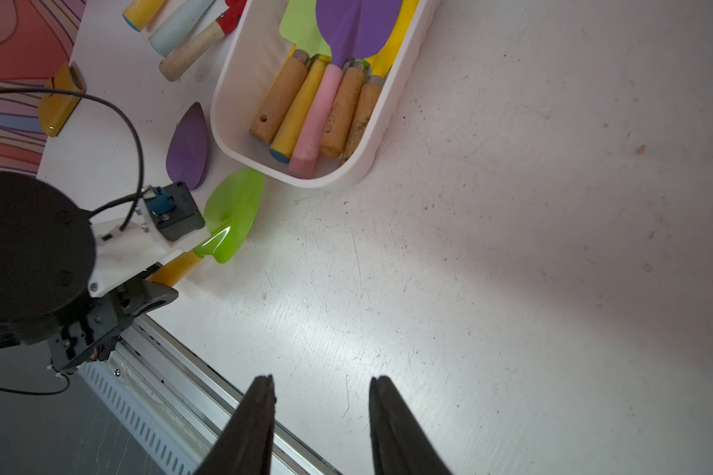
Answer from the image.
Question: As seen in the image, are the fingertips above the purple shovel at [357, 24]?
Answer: no

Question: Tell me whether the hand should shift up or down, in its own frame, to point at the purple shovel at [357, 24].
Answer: up

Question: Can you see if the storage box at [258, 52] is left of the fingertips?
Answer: yes

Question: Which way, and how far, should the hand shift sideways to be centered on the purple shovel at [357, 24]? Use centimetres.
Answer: 2.6 right

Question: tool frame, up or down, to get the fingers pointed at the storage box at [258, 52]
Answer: up

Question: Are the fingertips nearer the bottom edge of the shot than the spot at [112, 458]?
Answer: no

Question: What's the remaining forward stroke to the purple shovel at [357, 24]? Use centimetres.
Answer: 24.3

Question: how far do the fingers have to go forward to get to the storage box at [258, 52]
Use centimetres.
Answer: 26.2

